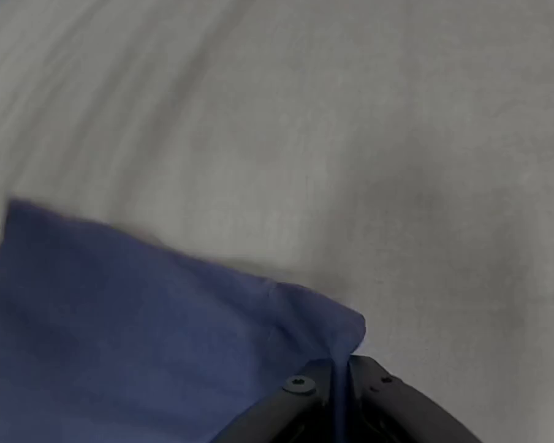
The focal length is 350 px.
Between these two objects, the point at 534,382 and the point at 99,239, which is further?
the point at 99,239

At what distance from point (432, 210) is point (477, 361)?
2.75 inches

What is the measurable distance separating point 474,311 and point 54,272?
0.209m

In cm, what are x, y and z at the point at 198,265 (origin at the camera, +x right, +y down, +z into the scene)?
(-3.6, 2.0, 15.6)

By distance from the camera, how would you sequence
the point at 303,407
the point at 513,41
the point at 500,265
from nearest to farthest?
the point at 303,407
the point at 500,265
the point at 513,41

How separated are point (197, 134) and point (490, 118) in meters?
0.168

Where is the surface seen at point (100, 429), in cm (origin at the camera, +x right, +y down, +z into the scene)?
(-8.5, 9.3, 13.1)

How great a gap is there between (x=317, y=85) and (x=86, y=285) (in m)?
0.169

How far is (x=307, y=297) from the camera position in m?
0.134

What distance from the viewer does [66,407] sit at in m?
0.138

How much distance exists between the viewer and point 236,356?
0.132m

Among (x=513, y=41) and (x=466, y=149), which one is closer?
(x=466, y=149)

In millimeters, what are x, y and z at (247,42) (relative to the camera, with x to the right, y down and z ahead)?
(-25, -129, 234)

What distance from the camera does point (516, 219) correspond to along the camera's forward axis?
0.443 ft

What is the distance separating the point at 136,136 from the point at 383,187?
0.502 feet

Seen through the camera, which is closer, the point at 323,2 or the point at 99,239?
the point at 99,239

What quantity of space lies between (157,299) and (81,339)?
5.0 cm

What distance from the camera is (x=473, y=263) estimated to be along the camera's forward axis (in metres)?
0.132

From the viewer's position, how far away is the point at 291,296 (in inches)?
5.36

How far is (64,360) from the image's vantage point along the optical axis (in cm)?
14.9

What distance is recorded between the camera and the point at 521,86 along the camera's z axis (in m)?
0.169

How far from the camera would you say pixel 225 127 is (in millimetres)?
195

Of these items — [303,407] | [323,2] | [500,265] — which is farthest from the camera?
[323,2]
